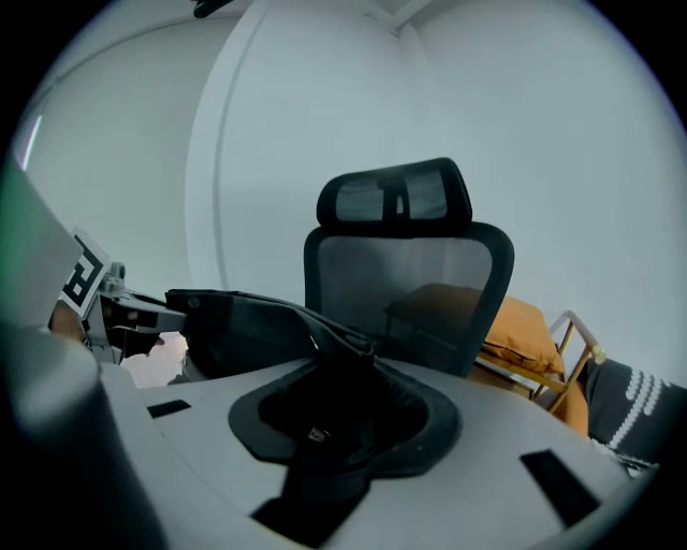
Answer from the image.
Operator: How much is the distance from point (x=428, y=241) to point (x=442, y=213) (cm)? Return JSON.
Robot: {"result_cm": 7}
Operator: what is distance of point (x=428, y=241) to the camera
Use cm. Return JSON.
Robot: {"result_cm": 34}
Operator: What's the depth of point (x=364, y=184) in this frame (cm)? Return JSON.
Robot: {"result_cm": 41}
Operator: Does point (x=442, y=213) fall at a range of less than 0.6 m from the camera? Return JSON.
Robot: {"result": true}
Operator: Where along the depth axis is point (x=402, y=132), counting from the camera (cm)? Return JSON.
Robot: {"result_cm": 69}
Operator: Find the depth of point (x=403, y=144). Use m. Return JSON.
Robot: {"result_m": 0.71}
